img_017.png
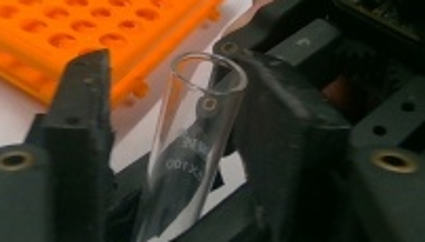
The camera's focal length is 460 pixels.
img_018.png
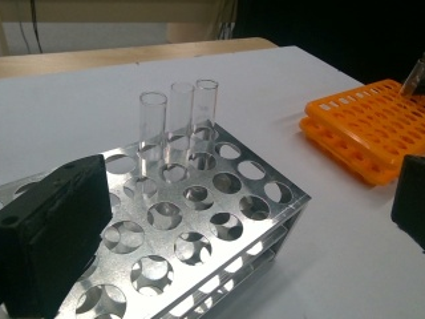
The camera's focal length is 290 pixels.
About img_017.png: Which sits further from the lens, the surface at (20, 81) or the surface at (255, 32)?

The surface at (20, 81).

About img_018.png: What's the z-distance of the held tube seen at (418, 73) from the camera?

Approx. 345 millimeters.

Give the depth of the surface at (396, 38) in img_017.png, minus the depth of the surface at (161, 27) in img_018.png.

-2193 millimeters.

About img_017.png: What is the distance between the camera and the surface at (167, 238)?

Approx. 108 millimeters.

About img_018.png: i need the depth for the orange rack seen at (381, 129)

Approx. 331 millimeters.

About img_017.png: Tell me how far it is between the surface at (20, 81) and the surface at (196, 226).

Approx. 209 millimeters.

